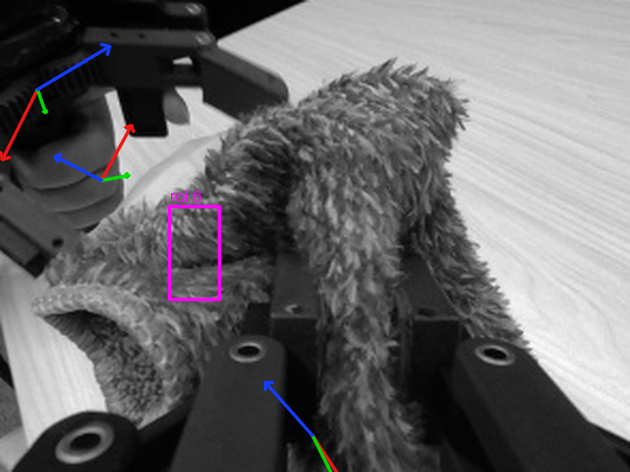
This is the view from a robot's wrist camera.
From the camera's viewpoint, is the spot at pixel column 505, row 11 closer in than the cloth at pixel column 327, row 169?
No
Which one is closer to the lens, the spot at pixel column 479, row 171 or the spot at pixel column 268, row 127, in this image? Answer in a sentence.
Comparing how far the spot at pixel column 479, row 171 and the spot at pixel column 268, row 127 are from the camera, the nearer is the spot at pixel column 268, row 127.
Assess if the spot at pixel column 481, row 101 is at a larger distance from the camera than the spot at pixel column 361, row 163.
Yes
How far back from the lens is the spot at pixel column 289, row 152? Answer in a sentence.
The range from the camera to the spot at pixel column 289, row 152 is 0.089 m.
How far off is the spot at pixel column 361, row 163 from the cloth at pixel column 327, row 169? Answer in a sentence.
In the real scene, the cloth at pixel column 327, row 169 and the spot at pixel column 361, row 163 are separated by 0.006 m, point to point.
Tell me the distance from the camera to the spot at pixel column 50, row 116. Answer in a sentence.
The spot at pixel column 50, row 116 lies at roughly 0.188 m from the camera.
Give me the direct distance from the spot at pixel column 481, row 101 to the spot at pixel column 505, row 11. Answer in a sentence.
The distance of the spot at pixel column 481, row 101 from the spot at pixel column 505, row 11 is about 0.173 m.
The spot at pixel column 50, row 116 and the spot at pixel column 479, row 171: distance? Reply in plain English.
Straight-line distance, the spot at pixel column 50, row 116 to the spot at pixel column 479, row 171: 0.248 m.
